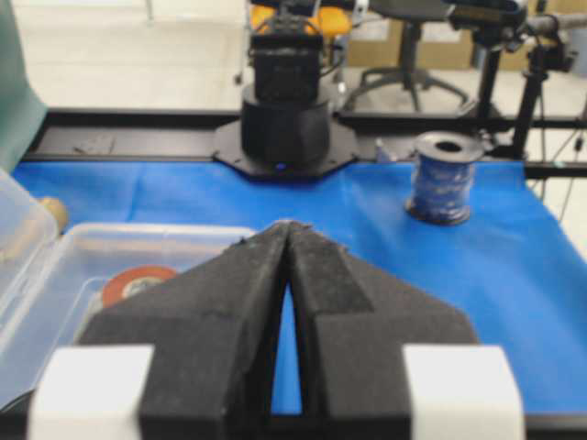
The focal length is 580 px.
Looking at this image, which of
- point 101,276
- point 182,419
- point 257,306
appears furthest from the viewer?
point 101,276

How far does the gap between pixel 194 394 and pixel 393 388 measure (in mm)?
26

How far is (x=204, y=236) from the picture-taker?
1.764ft

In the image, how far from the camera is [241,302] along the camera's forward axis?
0.327ft

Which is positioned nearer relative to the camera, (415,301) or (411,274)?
(415,301)

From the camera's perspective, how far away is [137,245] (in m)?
0.554

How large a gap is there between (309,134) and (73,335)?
368 mm

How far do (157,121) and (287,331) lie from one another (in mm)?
506

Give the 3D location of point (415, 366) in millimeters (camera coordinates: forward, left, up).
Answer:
(79, -18, -20)

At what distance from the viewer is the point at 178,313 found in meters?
0.094

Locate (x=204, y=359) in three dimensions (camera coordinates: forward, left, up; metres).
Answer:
(0.086, 0.012, -0.021)

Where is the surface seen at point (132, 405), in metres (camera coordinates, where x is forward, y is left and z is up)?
(0.075, 0.019, -0.025)

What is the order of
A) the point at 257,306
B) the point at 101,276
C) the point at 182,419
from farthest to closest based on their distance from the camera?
1. the point at 101,276
2. the point at 257,306
3. the point at 182,419

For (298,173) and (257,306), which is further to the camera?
(298,173)

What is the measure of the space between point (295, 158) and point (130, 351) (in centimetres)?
65.6

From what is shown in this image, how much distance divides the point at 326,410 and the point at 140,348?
29 mm

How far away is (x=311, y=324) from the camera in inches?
3.75

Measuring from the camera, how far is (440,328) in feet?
0.292

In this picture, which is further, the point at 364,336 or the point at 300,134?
the point at 300,134

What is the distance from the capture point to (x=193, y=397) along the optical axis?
0.252 feet

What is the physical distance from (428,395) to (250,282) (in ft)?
0.145

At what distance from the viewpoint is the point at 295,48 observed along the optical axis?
0.692m

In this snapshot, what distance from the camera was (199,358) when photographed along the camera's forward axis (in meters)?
0.086
